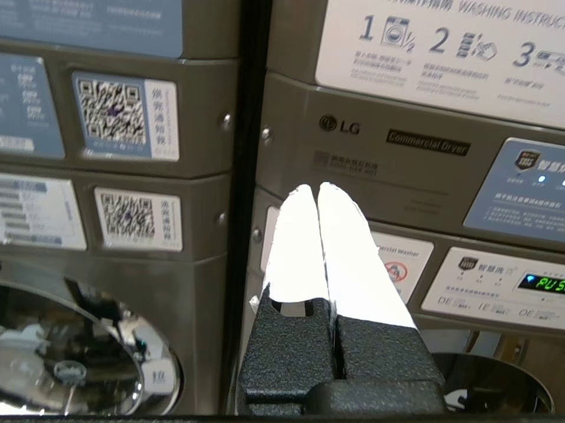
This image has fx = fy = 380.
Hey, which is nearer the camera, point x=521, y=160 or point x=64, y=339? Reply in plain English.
Point x=521, y=160 is the nearer one.
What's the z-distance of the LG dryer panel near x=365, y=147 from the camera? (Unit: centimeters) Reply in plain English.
Roughly 36.7 cm.
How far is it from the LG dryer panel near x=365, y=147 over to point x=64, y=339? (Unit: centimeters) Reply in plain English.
I'd say 58.4 cm.
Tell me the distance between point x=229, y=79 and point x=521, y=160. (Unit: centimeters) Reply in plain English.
roughly 29.1 cm
